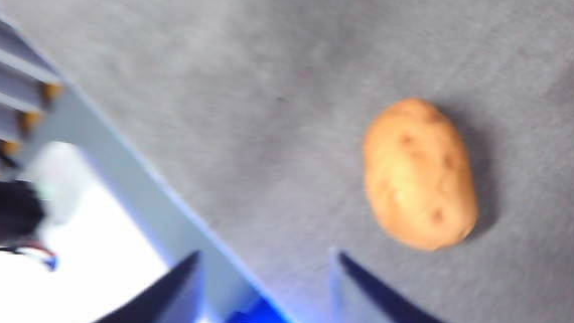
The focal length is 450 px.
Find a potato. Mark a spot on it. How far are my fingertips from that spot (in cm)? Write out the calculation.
Where the fingertips would meet: pixel (272, 261), depth ≈ 13.4 cm
Potato: pixel (421, 175), depth ≈ 26.3 cm
Forward = object depth − fingertip depth = 26.3 − 13.4 = 12.9 cm
Right of the fingertips ≈ 8.6 cm
Down from the fingertips ≈ -2.5 cm
Distance = √(forward² + right² + down²) = √(12.9² + 8.6² + (-2.5)²) = 15.7 cm
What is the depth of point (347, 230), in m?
0.329
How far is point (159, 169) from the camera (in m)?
0.415
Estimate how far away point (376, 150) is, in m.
0.284
